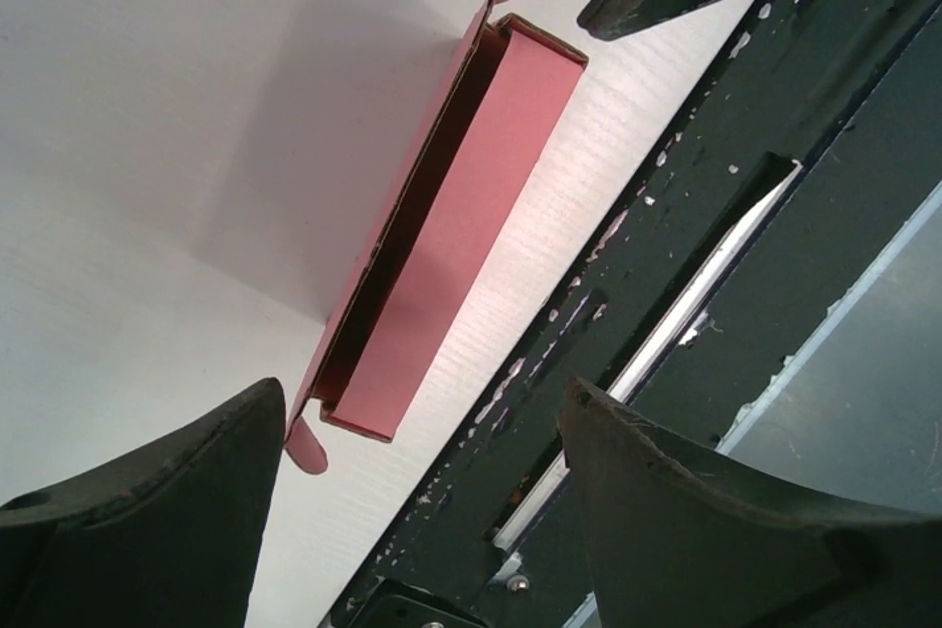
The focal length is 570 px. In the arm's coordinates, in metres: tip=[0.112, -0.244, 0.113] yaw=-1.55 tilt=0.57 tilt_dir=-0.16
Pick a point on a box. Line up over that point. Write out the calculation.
Box: pixel (516, 69)
Where the gripper would land: (413, 355)
Offset right in the image ≈ 0.029 m
Offset up in the image ≈ 0.079 m
Image right, in the arm's axes = (cos(yaw), sin(yaw)) = (cos(-1.55), sin(-1.55)) = (0.021, -1.000)
Image up, in the arm's axes = (-sin(yaw), cos(yaw)) = (1.000, 0.021)
Move = offset right · image right + offset up · image up = 0.029 · (0.021, -1.000) + 0.079 · (1.000, 0.021) = (0.080, -0.027) m
New position = tip + move = (0.112, -0.244) + (0.080, -0.027) = (0.192, -0.271) m
Length of the move = √(0.080² + (-0.027)²) = 0.084 m
Lined up to begin with (within 0.02 m)? 0.084 ≥ 0.02, so no
